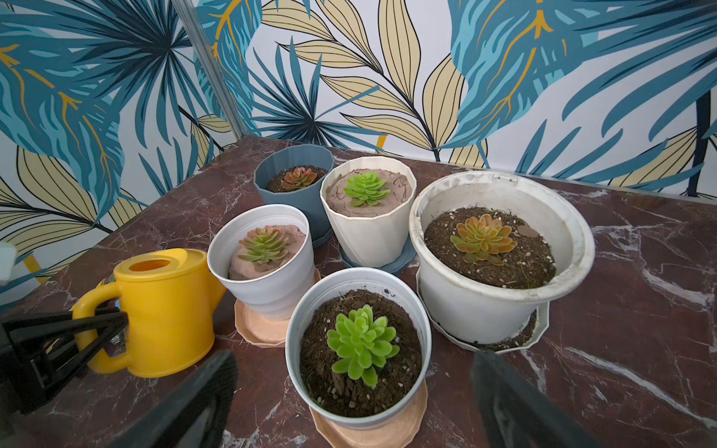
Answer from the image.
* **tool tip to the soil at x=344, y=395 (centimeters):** 15
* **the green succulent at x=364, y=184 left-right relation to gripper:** right
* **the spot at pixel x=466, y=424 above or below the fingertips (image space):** below
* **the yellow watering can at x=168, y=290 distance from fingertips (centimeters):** 29
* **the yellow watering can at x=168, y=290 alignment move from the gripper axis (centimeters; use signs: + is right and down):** -21, 11
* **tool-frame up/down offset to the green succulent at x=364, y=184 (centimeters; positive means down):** 3
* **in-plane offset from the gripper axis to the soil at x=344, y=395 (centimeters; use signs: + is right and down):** -1, 14
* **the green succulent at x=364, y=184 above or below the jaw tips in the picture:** above
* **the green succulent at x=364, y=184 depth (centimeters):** 36
